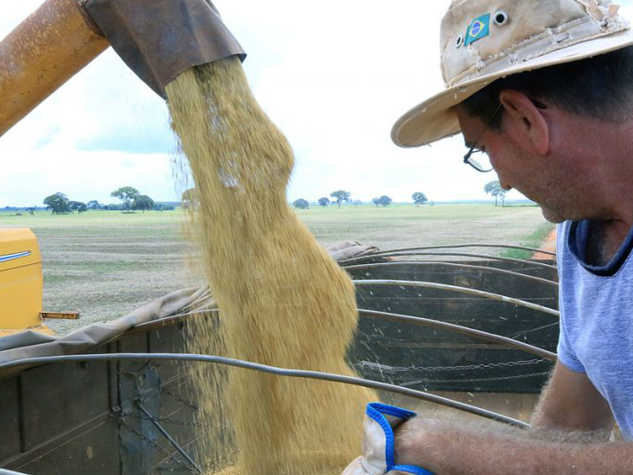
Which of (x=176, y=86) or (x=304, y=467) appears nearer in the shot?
(x=176, y=86)

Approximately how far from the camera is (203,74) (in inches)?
85.7

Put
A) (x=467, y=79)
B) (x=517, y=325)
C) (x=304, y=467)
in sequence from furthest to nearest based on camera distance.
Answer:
1. (x=517, y=325)
2. (x=304, y=467)
3. (x=467, y=79)

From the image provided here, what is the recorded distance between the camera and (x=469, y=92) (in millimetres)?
1213

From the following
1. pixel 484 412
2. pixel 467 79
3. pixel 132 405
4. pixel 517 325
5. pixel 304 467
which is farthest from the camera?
pixel 517 325

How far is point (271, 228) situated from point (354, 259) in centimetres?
326

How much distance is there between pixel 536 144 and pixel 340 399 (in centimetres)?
214

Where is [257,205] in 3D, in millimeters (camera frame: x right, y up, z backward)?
(-213, 114, -2430)

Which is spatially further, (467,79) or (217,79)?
(217,79)

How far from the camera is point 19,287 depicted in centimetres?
462

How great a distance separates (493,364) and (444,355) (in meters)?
0.41

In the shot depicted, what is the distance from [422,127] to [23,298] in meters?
3.97

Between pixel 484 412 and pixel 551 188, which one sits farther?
pixel 484 412

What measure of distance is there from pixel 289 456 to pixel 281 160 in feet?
4.66

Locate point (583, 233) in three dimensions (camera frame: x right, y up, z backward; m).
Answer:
(0.55, 0.01, -1.37)

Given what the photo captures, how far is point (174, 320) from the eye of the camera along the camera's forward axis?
11.7 feet

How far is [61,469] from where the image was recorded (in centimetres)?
319

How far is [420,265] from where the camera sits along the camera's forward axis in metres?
6.38

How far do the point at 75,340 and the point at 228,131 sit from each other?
127 cm

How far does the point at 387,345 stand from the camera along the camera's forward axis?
563 cm

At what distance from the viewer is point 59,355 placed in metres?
2.85

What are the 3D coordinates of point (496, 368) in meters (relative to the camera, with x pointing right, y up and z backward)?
(1.52, -1.10, -5.54)

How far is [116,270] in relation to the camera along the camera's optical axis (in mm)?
20634
